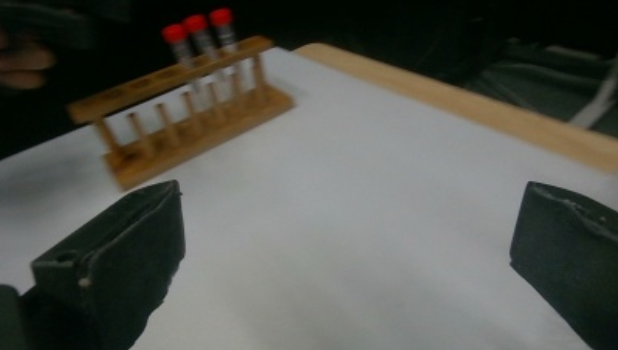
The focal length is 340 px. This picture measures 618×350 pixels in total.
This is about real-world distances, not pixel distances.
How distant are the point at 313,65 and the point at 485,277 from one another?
1.389 ft

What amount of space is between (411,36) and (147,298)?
5.276 ft

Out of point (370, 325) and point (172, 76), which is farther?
point (172, 76)

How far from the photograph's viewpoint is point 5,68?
0.289m

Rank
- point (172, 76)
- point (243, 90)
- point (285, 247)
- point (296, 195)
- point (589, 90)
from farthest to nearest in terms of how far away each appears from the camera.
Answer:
point (589, 90) > point (243, 90) > point (172, 76) > point (296, 195) > point (285, 247)

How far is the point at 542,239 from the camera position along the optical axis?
0.077 metres

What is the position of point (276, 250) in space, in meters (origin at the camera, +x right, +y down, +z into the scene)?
(-0.028, 0.065, 0.294)

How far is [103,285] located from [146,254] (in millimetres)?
12

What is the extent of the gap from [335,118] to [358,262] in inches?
8.56

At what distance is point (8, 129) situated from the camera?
1.550 ft

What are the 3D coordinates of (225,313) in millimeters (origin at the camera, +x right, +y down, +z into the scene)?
(-63, 105, 255)

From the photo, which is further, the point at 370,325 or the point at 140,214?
the point at 370,325

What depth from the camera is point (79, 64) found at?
51.5 cm

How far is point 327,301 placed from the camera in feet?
0.835

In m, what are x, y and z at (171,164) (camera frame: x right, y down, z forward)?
(-0.159, -0.012, 0.390)

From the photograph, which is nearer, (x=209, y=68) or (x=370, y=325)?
(x=370, y=325)

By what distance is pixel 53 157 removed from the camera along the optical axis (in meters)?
0.434

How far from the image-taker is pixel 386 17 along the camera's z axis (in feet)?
4.831

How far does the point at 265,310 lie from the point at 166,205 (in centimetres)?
19.9

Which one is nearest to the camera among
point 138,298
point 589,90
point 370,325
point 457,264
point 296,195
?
point 138,298

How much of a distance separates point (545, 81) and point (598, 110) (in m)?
0.329

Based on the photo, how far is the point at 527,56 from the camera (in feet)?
5.866

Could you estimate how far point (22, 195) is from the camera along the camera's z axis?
38.1 centimetres
